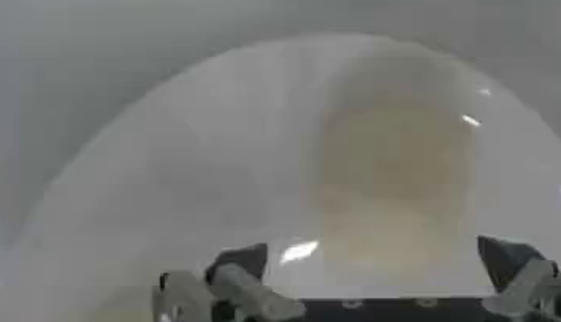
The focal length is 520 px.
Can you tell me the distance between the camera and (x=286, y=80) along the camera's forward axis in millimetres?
238

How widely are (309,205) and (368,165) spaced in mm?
35

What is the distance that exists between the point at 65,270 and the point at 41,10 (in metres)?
0.117

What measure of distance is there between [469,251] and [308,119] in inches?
4.51

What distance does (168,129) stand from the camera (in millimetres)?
236

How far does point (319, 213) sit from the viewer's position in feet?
0.857

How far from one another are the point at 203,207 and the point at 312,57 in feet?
0.284

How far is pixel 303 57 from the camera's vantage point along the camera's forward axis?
234 millimetres

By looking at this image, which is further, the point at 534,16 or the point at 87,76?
the point at 534,16

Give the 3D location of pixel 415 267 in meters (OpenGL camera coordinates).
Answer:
(0.072, -0.056, -0.269)

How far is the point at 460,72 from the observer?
24.3cm

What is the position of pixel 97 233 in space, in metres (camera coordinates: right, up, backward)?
(-0.078, -0.031, -0.238)

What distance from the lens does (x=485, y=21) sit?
0.894 ft

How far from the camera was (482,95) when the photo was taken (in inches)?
9.74

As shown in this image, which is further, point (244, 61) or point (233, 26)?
point (233, 26)

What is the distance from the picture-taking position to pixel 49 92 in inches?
9.80

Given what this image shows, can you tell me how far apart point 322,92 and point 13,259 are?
14.6 centimetres

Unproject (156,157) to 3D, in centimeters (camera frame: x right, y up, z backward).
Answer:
(-5.4, 0.2, -23.9)

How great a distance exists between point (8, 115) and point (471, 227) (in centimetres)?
23.2

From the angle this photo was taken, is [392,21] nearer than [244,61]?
No

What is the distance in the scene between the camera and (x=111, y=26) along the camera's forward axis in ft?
0.822
